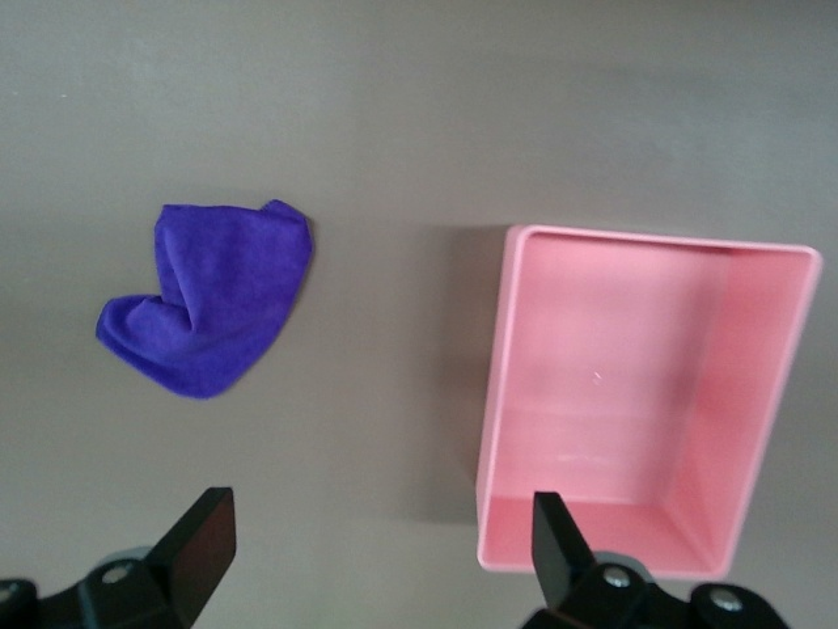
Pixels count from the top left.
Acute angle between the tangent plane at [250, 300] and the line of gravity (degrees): 67
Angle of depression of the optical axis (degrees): 74
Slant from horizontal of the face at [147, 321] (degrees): 19
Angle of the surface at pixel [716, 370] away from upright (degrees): 3
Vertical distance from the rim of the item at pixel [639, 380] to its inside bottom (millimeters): 92
